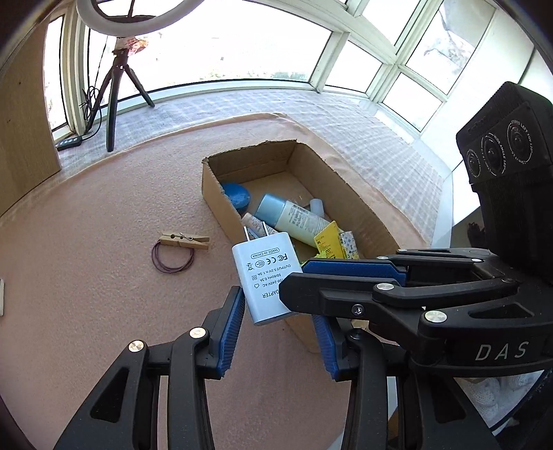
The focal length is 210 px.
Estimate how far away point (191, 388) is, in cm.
4.8
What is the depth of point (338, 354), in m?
0.07
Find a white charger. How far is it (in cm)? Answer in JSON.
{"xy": [263, 260], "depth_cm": 11.6}
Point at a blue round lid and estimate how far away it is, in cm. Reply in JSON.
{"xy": [238, 196], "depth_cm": 27.4}
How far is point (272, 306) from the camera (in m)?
0.11
